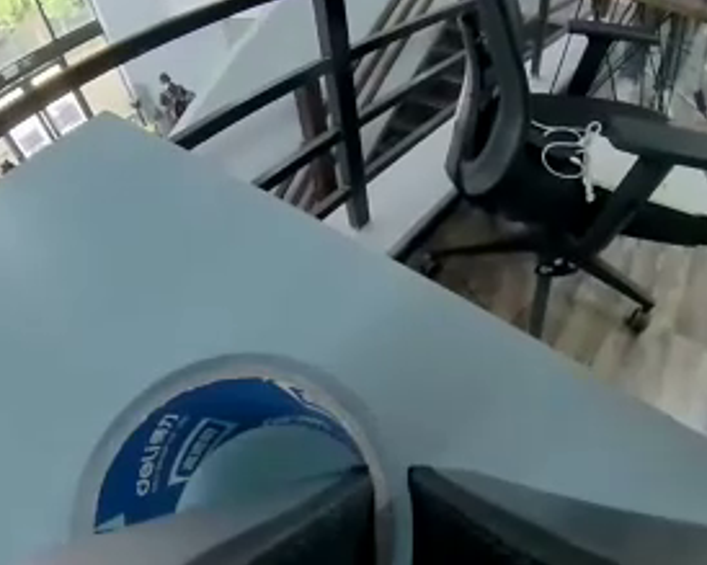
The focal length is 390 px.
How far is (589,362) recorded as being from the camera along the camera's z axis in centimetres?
89.3

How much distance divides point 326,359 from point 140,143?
0.29 m

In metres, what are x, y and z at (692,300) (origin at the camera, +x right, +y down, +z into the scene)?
(1.041, 0.055, 0.952)

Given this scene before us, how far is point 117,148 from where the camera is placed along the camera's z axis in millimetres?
326

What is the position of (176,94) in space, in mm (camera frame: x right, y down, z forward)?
(-3009, -3163, 5962)

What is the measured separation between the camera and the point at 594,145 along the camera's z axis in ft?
2.38

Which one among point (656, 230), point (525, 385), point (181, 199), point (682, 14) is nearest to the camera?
point (525, 385)

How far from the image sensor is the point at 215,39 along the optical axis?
210.03 inches

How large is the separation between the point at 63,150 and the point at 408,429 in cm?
43.7

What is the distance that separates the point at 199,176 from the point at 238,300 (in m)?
0.13

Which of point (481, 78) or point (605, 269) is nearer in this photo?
point (481, 78)

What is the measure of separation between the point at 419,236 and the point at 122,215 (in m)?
0.99

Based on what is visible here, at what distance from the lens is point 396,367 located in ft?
0.53

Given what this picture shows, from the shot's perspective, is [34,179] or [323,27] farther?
[323,27]

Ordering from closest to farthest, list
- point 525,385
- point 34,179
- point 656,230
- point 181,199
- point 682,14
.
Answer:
1. point 525,385
2. point 181,199
3. point 34,179
4. point 656,230
5. point 682,14

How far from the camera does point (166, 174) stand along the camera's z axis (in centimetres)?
27.9

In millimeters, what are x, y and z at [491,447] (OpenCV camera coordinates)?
(51, 62, 134)

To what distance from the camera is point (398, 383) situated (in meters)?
0.16

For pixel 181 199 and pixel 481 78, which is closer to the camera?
pixel 181 199

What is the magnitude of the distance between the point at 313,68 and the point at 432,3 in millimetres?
3126

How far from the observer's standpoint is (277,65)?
7.441 feet

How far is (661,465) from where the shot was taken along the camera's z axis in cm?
11.6

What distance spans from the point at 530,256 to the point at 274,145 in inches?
78.02
